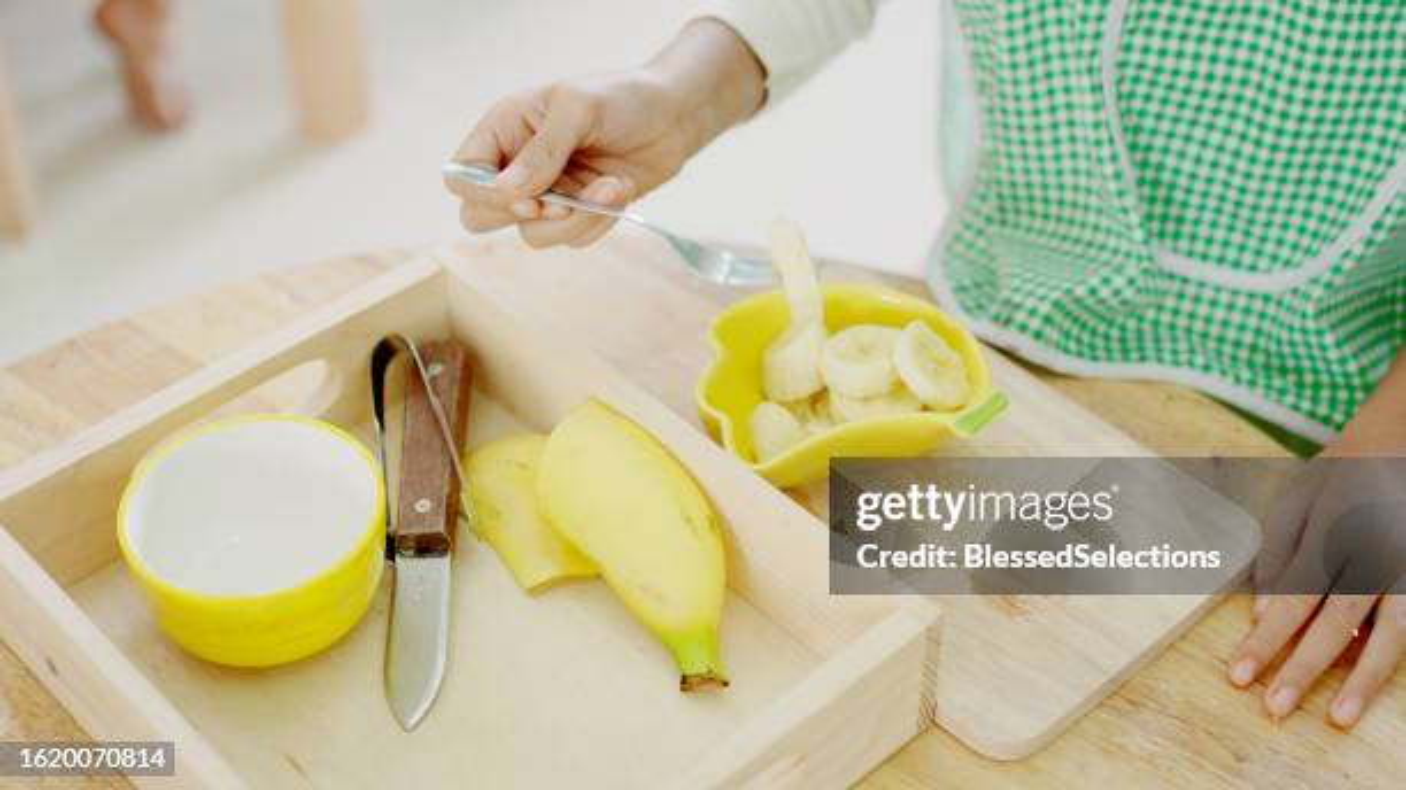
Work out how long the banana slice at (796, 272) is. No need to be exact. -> At full length, the banana slice at (796, 272) measures close to 0.05 metres.
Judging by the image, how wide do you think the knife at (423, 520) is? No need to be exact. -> To grasp the knife at (423, 520), the gripper must open about 0.03 metres.
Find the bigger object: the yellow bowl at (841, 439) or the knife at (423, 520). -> Judging true size, the larger of the yellow bowl at (841, 439) and the knife at (423, 520) is the knife.
